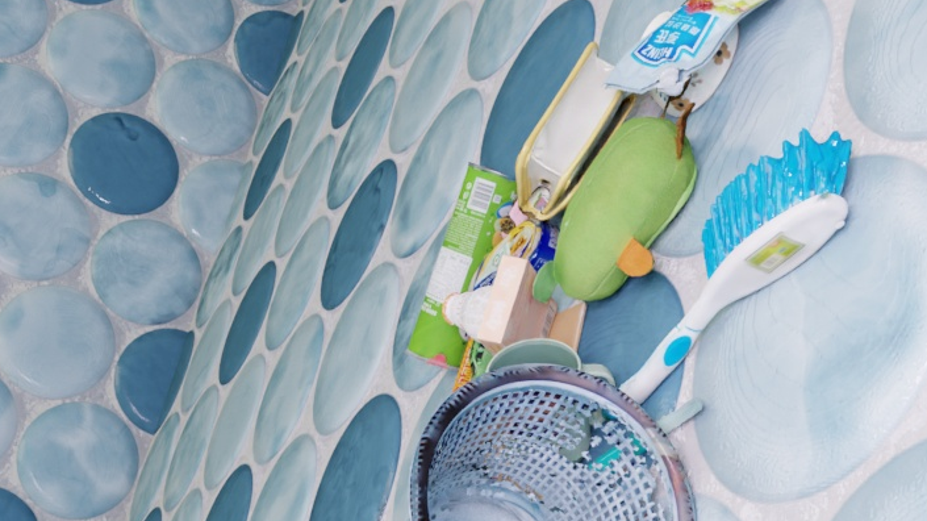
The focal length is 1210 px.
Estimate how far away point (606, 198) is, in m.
1.079
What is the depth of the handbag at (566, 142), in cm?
123.5
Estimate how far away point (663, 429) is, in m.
1.024
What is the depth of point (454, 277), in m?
1.372
